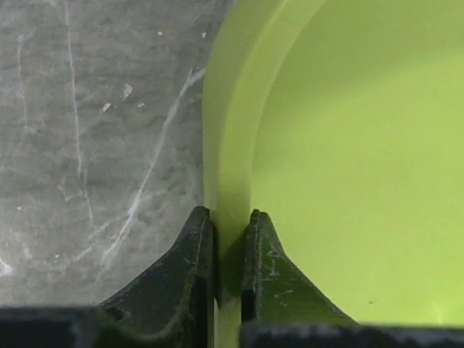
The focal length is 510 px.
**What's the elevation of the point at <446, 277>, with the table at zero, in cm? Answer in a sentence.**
It's 6.0 cm up.

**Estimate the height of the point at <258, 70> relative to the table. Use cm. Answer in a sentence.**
It's 15.6 cm up.

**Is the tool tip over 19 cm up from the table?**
No

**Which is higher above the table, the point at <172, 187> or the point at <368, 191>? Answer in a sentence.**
It's the point at <368, 191>.

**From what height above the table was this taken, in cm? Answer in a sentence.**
It's 26.4 cm up.

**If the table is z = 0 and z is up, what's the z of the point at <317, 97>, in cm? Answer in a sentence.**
Its height is 8.6 cm.

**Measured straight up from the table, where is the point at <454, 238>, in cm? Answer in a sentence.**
It's 6.6 cm up.

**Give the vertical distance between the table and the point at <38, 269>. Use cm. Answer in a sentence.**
It's 0.0 cm up.

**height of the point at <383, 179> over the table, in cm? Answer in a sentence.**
It's 7.5 cm up.

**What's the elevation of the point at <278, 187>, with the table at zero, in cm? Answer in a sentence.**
Its height is 7.7 cm.

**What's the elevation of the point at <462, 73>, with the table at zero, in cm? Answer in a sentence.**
It's 8.7 cm up.

